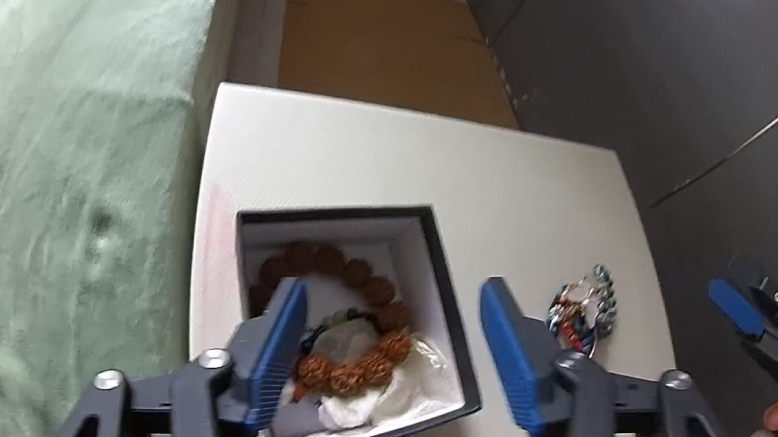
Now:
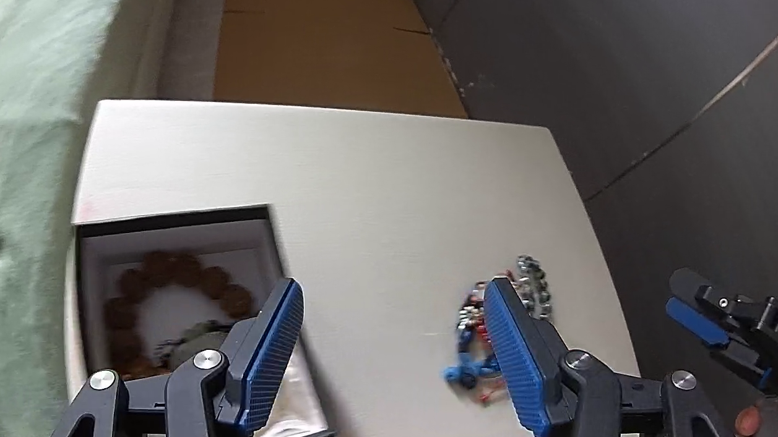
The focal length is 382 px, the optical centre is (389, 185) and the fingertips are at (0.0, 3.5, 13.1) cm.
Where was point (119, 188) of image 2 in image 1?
[244, 174]
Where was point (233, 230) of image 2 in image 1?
[385, 227]
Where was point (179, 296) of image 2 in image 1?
[320, 285]
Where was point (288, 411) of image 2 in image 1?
[431, 392]
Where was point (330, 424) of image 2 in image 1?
[468, 402]
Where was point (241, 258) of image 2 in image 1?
[377, 252]
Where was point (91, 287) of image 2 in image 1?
[242, 273]
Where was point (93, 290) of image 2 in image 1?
[243, 276]
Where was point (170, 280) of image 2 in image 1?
[312, 270]
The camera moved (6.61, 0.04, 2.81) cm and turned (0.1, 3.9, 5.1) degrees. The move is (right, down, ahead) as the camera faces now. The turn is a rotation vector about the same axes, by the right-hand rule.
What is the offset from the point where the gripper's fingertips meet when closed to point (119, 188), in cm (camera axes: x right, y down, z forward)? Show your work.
Match in image 1: (244, 174)
Lens distortion: too large to triangulate
Depth by eye ≈ 20.2 cm
Right of the camera ≈ -17.5 cm
Down from the camera ≈ 0.2 cm
Offset = (right, down, depth) - fingertips = (-17.5, 0.2, 20.2) - (0.0, 3.5, 13.1) = (-17.5, -3.3, 7.1) cm
Between the fingers? no
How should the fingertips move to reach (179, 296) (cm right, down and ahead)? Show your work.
Match in image 1: (320, 285)
Lens distortion: too large to triangulate
Depth by eye ≈ 18.3 cm
Right of the camera ≈ -11.7 cm
Down from the camera ≈ 6.2 cm
Offset = (right, down, depth) - fingertips = (-11.7, 6.2, 18.3) - (0.0, 3.5, 13.1) = (-11.7, 2.7, 5.2) cm
Between the fingers? no
